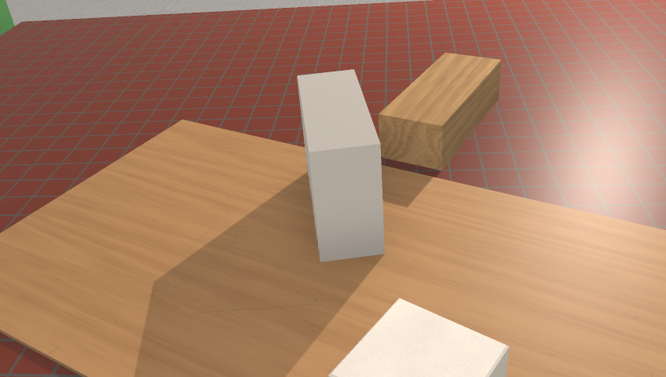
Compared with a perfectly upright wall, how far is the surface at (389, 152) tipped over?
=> 0 degrees
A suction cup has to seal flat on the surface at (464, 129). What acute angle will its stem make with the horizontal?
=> 0 degrees
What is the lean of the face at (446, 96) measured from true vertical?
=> 90 degrees
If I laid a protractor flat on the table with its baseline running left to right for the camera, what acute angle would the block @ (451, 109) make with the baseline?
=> 60 degrees
